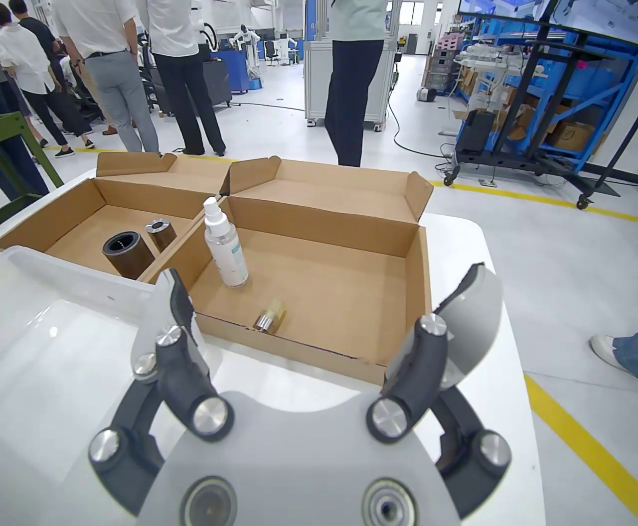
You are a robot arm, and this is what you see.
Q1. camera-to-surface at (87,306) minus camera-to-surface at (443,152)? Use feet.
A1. -6.0

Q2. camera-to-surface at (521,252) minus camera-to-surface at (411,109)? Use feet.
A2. -6.6

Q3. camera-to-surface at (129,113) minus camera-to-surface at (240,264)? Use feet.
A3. 4.4

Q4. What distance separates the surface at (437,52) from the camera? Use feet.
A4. 11.9

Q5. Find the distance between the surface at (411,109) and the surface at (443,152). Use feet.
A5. 5.0

